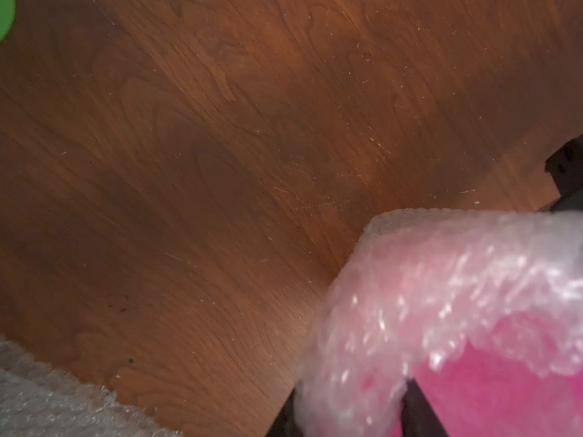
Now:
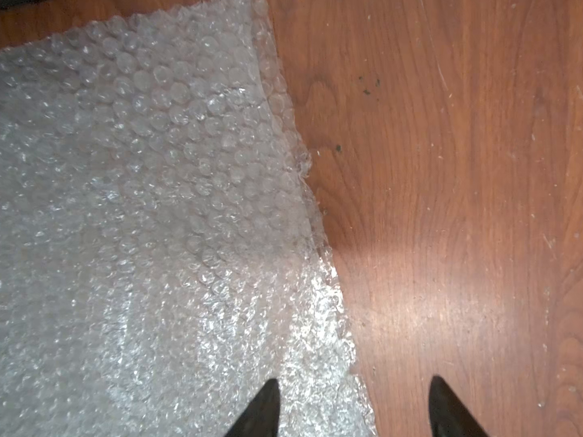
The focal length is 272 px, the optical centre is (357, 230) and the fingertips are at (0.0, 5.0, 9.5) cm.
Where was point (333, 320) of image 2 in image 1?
out of view
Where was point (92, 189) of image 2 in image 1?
out of view
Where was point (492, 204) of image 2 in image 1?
[276, 299]
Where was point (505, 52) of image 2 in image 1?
[205, 207]
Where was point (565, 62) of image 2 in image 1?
[253, 180]
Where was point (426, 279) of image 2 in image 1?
[269, 381]
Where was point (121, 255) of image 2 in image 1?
out of view
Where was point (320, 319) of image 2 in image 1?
out of view
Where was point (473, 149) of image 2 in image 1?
[233, 279]
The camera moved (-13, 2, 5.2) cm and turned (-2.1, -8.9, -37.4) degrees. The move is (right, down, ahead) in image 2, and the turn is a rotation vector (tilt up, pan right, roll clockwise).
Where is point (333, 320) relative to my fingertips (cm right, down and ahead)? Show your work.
In image 1: out of view, so can't triangulate
Depth ≈ 17.2 cm
Right of the camera ≈ -1.5 cm
Down from the camera ≈ 5.3 cm
From the fingertips = (right, down, depth) - fingertips = (-1.5, 5.3, 17.2) - (0.0, 5.0, 9.5) = (-1.5, 0.3, 7.7) cm
Between the fingers? no
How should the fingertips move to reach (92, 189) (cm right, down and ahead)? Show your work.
In image 1: out of view, so can't triangulate
Depth ≈ 14.6 cm
Right of the camera = (x - centre x) × depth / focal length = (92 - 357) × 14.6 / 272 = -14.2 cm
Down from the camera = (y - centre y) × depth / focal length = (189 - 230) × 14.6 / 272 = -2.2 cm
From the fingertips = (right, down, depth) - fingertips = (-14.2, -2.2, 14.6) - (0.0, 5.0, 9.5) = (-14.2, -7.2, 5.1) cm
Between the fingers? no
